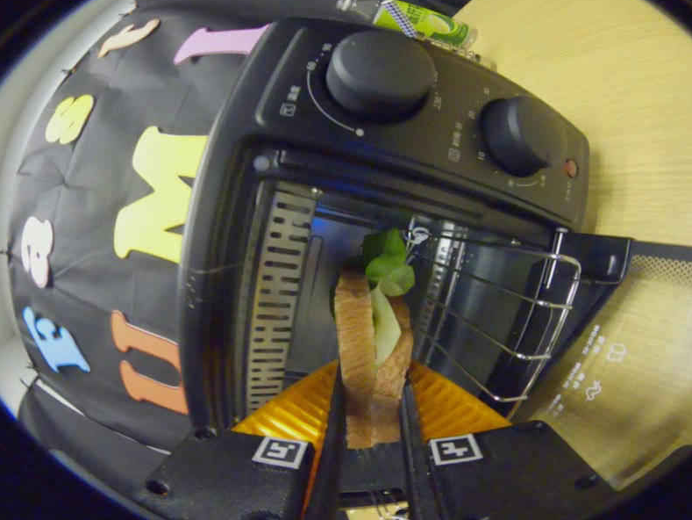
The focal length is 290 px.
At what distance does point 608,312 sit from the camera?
9.6cm

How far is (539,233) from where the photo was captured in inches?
4.18

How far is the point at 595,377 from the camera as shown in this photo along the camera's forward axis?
3.67 inches

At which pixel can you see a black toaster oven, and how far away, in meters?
[408,133], 0.078 meters

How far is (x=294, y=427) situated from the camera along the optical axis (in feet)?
0.268

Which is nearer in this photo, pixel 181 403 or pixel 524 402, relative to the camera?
pixel 524 402

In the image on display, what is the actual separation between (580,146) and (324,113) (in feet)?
0.386

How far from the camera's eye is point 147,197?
0.586 metres

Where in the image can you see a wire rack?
(504, 318)

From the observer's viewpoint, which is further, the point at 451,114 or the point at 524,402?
the point at 524,402

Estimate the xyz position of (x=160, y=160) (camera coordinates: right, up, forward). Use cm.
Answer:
(-47.6, 28.4, 57.7)

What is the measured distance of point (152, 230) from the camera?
58.7 centimetres

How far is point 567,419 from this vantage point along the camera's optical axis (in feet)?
0.322

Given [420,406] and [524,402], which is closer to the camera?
[420,406]

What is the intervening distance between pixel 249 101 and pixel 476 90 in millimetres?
76

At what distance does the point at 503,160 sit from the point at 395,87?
0.046 m

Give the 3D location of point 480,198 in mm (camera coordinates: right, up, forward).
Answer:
(47, 25, 92)

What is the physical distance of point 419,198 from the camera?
90 millimetres

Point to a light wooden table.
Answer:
(662, 106)

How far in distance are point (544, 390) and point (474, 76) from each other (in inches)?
7.28
